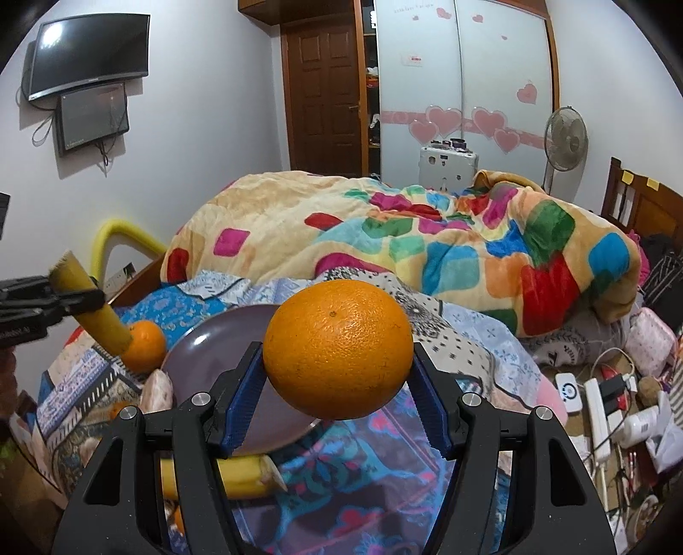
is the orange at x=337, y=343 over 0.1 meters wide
No
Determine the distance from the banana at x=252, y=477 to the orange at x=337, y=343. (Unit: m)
Around 0.128 meters.
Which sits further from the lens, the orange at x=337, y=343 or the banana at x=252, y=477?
The banana is farther.
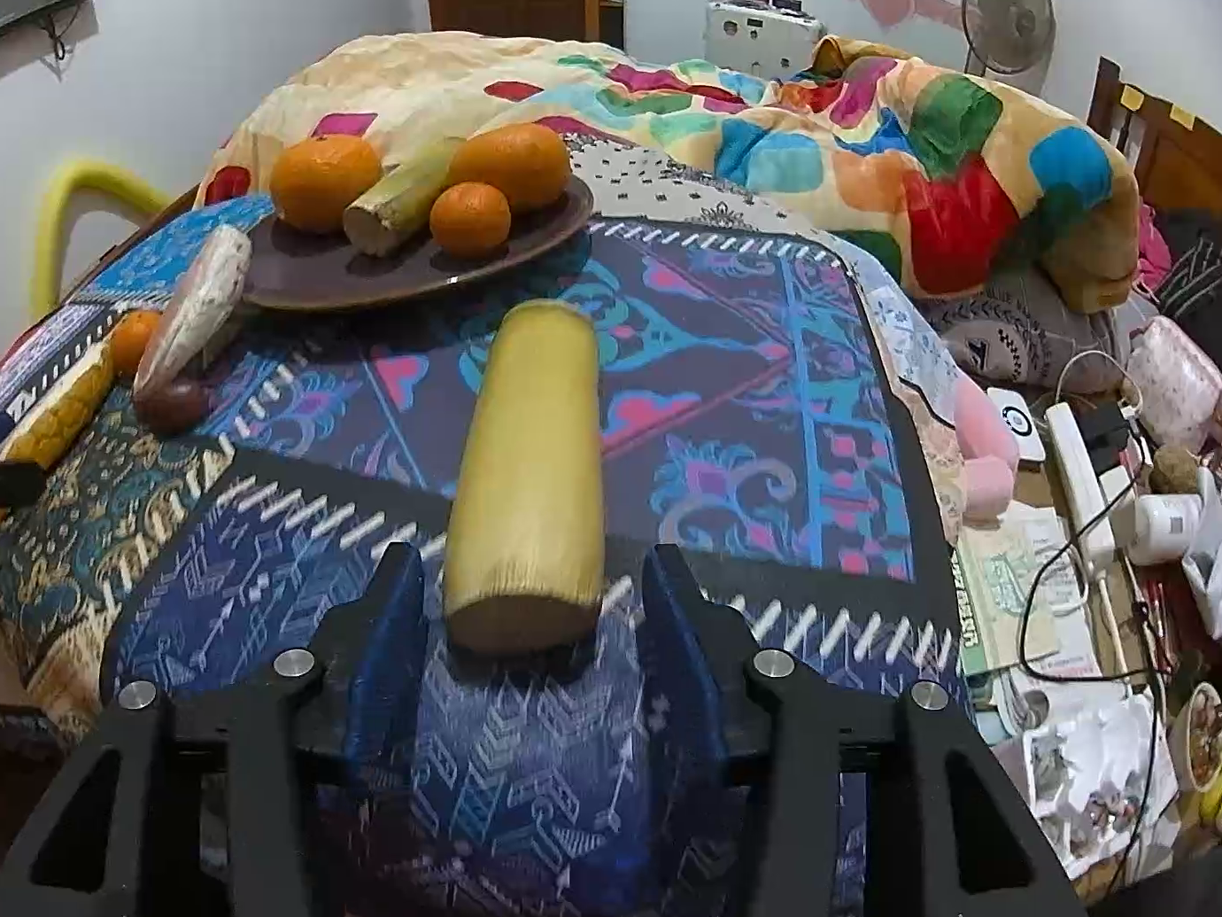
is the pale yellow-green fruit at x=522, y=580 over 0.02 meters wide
Yes
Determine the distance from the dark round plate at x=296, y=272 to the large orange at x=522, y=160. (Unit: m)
Around 0.127 meters.
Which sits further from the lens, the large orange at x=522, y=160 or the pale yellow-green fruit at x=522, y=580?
The large orange is farther.
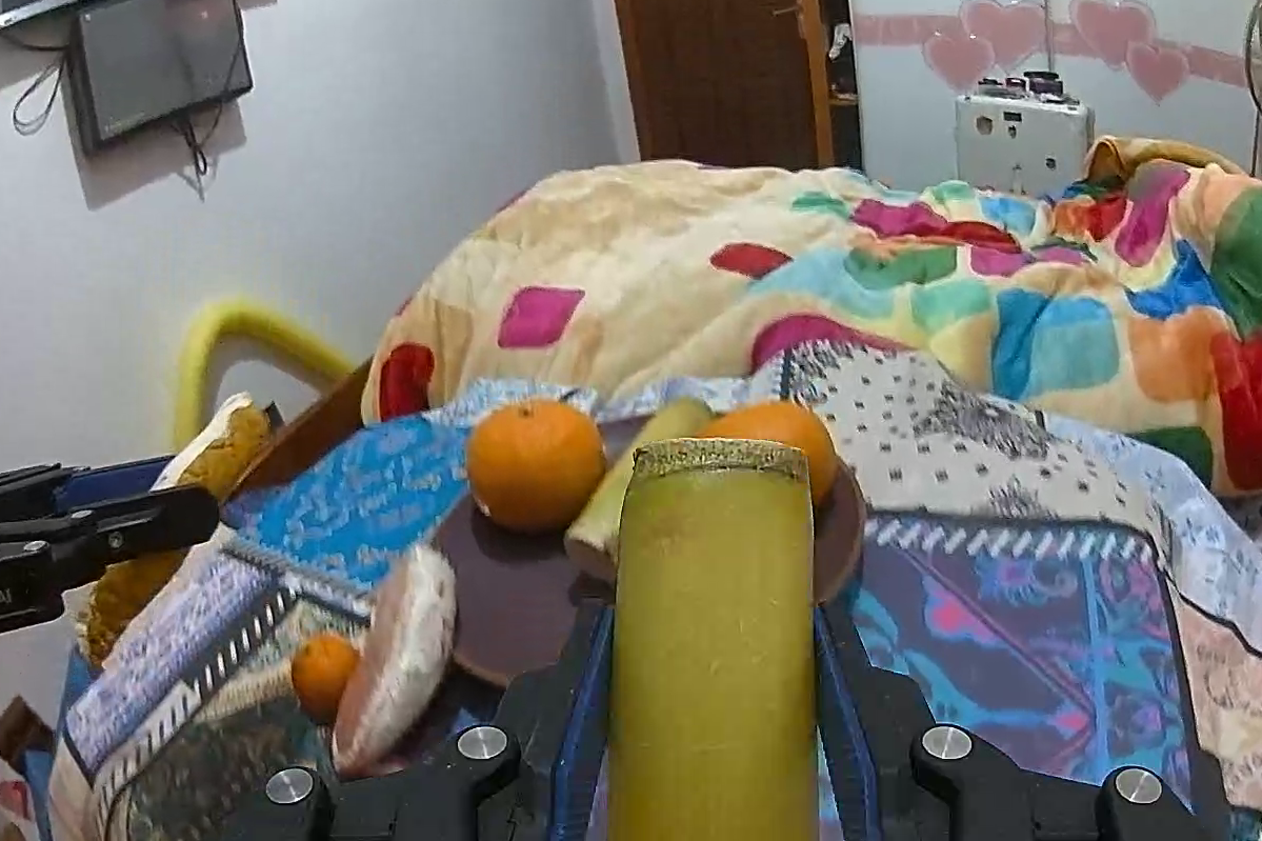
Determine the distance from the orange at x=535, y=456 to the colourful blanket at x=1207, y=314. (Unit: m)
Around 0.571 meters.
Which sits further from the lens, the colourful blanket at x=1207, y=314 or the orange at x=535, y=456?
The colourful blanket is farther.
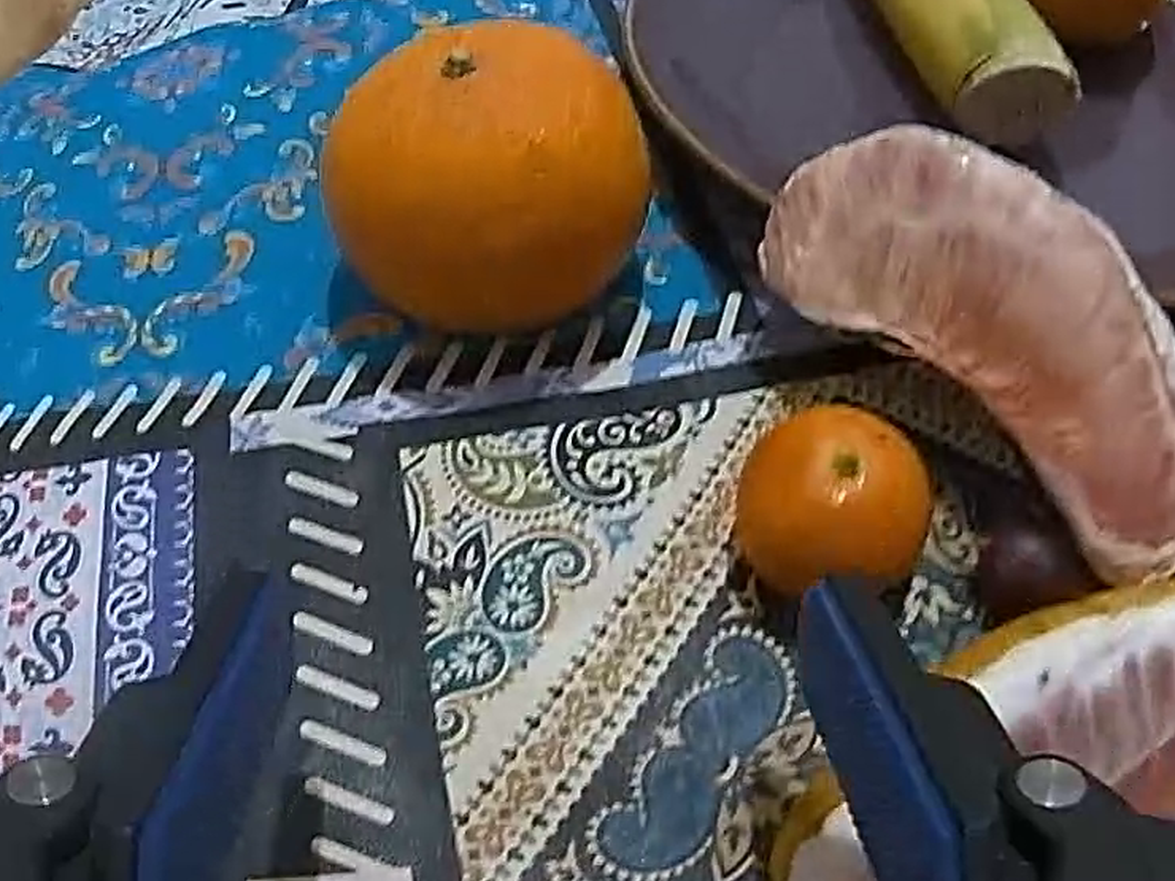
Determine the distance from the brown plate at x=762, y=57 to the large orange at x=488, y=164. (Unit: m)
Around 0.117 meters.
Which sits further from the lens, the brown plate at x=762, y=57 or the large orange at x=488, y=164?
The brown plate is farther.
